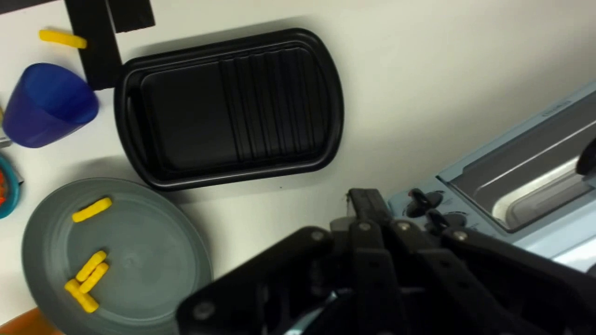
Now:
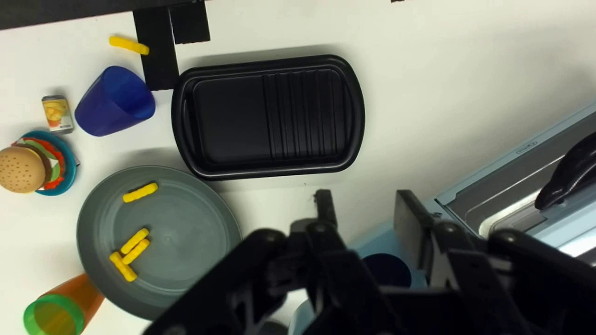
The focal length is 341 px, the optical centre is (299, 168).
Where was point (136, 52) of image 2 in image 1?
[72, 47]
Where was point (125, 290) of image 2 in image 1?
[86, 322]
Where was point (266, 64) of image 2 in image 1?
[220, 47]
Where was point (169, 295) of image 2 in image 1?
[137, 325]
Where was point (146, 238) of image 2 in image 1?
[104, 262]
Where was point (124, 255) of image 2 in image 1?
[80, 282]
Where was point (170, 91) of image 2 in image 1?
[113, 88]
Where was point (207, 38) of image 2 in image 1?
[152, 23]
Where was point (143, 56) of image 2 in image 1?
[81, 50]
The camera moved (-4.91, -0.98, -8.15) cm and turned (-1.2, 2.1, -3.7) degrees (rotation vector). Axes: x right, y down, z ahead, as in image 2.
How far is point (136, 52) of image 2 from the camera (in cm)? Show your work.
Same point in image 1: (72, 47)
Lens distortion: small
Without the rotation = (72, 47) rotated by (1.2, -2.1, 3.7) degrees = (60, 20)
Disparity in x = 60 - 136 = -76 px
Pixels from centre = 60 - 299 = -239 px
Depth = (focal length * move right - pixels from centre * move ahead) / disparity = (341 * (-4.91) - (-239) * (-8.15)) / (-76) = (-1674.31 - 1947.85) / (-76) = -3622.16 / (-76) = 47.7 cm
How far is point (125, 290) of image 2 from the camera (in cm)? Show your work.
Same point in image 1: (86, 322)
Lens distortion: small
Without the rotation = (86, 322) rotated by (1.2, -2.1, 3.7) degrees = (61, 303)
Disparity in x = 61 - 125 = -64 px
Pixels from centre = 61 - 299 = -238 px
Depth = (focal length * move right - pixels from centre * move ahead) / disparity = (341 * (-4.91) - (-238) * (-8.15)) / (-64) = (-1674.31 - 1939.7) / (-64) = -3614.01 / (-64) = 56.5 cm
